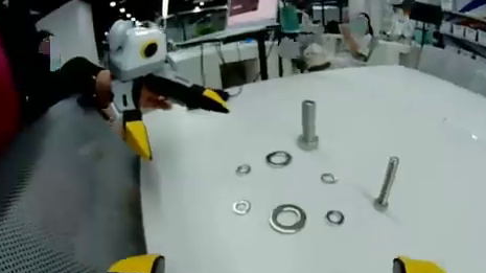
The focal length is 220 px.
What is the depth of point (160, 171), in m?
0.30
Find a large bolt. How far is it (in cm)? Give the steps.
Pixel: (307, 142)
Opposite edges: (308, 100), (308, 150)
Apparent size = 150 - 100 = 50 px
Real size ~ 6.9 cm
Distance from the camera = focal length * real size / apparent size = 220 * 6.9 / 50 = 30.4 cm
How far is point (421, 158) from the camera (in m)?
0.28
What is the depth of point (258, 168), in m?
0.28
